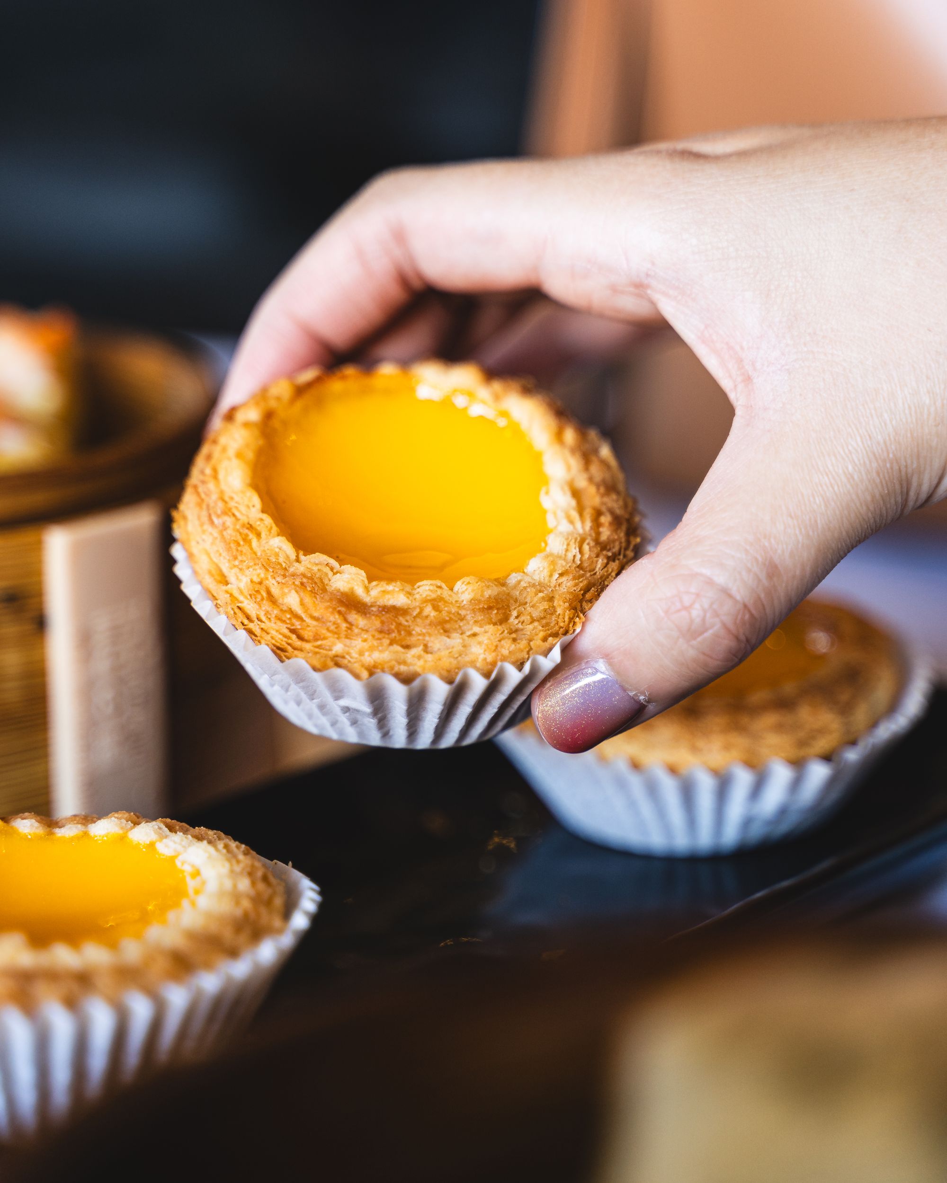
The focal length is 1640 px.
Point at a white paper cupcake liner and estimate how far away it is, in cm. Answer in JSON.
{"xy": [707, 793], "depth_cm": 26.6}
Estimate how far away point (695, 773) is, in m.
0.264
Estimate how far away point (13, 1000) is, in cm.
17.2
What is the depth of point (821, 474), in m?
0.200
